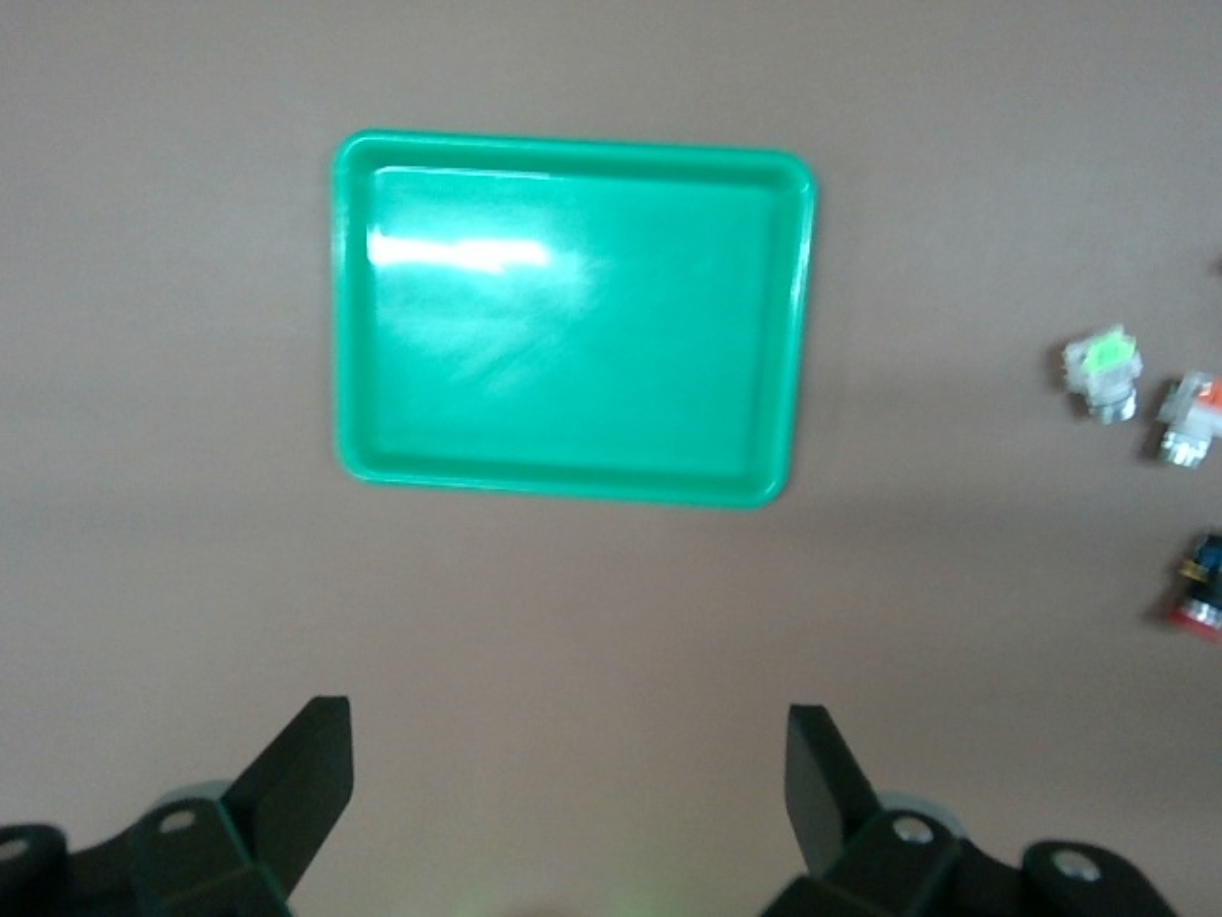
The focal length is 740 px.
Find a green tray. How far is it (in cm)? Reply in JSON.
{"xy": [569, 314], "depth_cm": 55.3}
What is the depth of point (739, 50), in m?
0.51
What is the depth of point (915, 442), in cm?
56.7
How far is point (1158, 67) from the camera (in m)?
0.51
